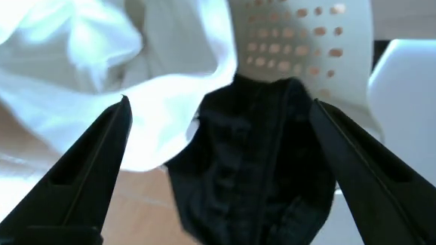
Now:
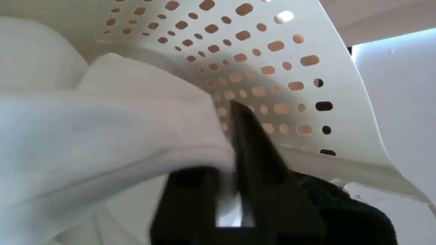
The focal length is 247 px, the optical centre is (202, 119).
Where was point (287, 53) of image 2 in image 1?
[322, 0]
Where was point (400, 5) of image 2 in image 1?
out of view
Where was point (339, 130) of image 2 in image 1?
[340, 76]
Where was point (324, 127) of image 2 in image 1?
[330, 71]
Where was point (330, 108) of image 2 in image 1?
[340, 55]
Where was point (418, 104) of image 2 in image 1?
[428, 100]
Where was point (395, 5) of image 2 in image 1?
out of view
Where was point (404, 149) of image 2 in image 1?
[398, 135]
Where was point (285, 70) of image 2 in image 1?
[315, 16]
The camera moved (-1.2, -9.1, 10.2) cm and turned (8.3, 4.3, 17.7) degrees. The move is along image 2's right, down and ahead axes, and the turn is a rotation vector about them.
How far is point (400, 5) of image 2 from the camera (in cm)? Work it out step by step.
Match in image 1: out of view, so can't triangulate
Estimated depth ≈ 55.2 cm
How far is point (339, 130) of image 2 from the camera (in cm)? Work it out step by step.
Match in image 1: (340, 76)
Lens distortion: small
With the camera's turn undone = (340, 76) rotated by (-8.3, -4.3, -17.7) degrees = (301, 78)
Disparity in y = 78 - 130 = -52 px
Pixels from centre = 78 - 119 = -41 px
Depth = (focal length × move down - pixels from centre × move ahead) / disparity = (247 × (-9.1) - (-41) × 10.2) / (-52) = (-2247.7 - (-418.2)) / (-52) = -1829.5 / (-52) = 35.2 cm
